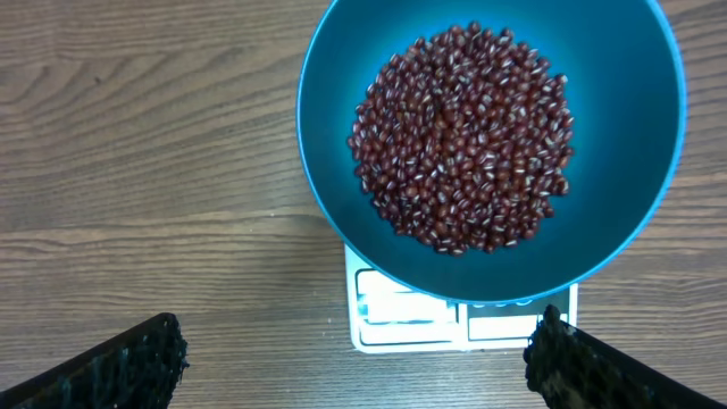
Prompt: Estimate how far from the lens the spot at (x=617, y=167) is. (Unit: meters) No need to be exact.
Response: 0.18 meters.

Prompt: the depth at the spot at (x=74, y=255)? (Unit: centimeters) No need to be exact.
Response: 28 centimeters.

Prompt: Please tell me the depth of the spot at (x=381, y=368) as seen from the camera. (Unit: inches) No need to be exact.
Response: 11 inches.

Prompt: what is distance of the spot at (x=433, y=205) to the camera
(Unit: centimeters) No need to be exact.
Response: 21 centimeters.

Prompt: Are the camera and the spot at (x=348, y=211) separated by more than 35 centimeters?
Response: No.

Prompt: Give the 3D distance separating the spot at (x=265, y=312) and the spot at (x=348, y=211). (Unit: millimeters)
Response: 132 millimeters.

